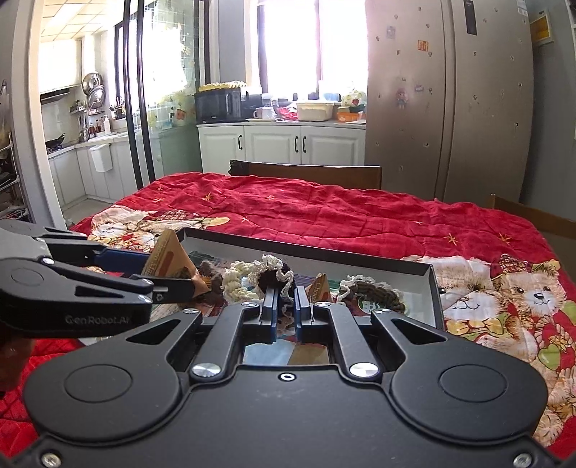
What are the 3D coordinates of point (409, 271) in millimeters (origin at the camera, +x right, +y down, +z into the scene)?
(134, 49, 267)

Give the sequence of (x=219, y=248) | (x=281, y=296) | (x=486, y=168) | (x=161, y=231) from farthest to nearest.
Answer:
1. (x=486, y=168)
2. (x=161, y=231)
3. (x=219, y=248)
4. (x=281, y=296)

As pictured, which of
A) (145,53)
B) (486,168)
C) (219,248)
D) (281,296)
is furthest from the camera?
(145,53)

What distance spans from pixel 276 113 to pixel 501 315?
1940mm

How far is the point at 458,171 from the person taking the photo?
1.105m

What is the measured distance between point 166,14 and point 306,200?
2.224 metres

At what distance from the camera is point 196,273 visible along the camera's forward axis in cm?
19.3

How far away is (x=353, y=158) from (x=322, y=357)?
159.0cm

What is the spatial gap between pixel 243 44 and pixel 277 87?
511mm

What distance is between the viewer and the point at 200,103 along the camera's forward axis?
6.361 feet

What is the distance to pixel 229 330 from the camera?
7.4 cm

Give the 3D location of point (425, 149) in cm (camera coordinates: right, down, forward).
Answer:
(67.2, -37.3, 113.8)

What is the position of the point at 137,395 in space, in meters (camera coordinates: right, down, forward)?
(-0.031, 0.035, 0.041)

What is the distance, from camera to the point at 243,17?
1.781 metres

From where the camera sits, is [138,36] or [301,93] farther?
[301,93]

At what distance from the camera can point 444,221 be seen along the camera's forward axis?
41.6cm

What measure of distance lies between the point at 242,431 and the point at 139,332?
47mm

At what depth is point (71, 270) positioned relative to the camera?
10.6 centimetres

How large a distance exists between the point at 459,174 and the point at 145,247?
1327 millimetres

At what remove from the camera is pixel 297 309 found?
0.339 ft

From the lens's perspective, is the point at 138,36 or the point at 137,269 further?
the point at 138,36

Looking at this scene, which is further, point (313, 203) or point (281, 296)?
point (313, 203)

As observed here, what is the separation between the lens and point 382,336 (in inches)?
2.91
